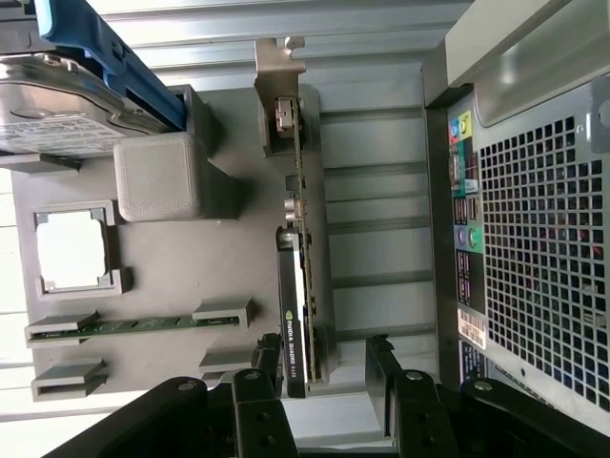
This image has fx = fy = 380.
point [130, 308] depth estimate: 26.9 centimeters
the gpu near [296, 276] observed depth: 19.2 centimeters
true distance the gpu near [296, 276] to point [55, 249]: 17.5 centimeters
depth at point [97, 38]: 11.9 centimeters
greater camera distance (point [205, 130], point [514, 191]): point [205, 130]
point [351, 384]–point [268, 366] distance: 18.2 centimeters
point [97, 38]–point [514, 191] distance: 18.7 centimeters
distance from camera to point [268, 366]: 11.7 centimeters
